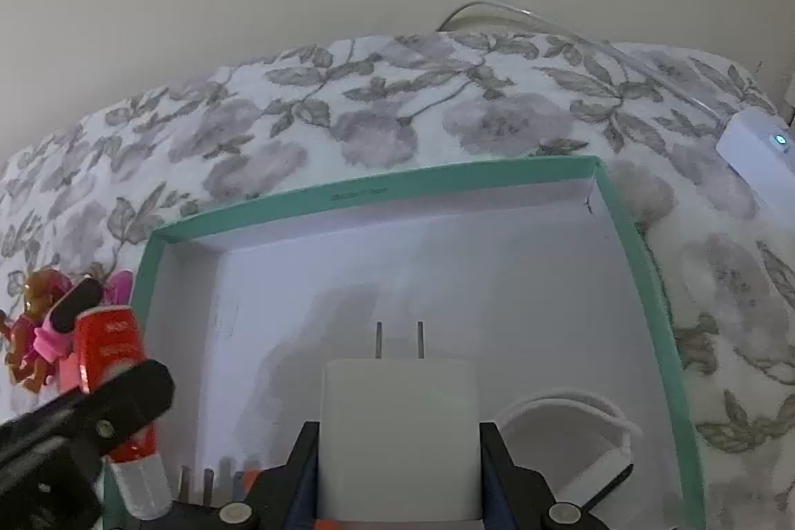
<question>Determine the physical width of the white plug block at 400,422. Measure in cm. Roughly is fine. Answer in JSON.</question>
<answer>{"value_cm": 4}</answer>
